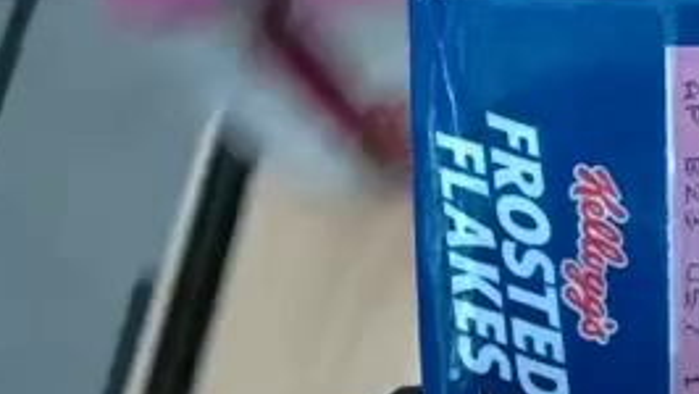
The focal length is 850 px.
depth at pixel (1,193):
1.95m
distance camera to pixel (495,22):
0.09m
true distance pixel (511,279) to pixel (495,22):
0.03m
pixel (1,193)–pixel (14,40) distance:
0.41m
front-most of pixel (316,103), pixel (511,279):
pixel (511,279)
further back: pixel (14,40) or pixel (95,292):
pixel (14,40)
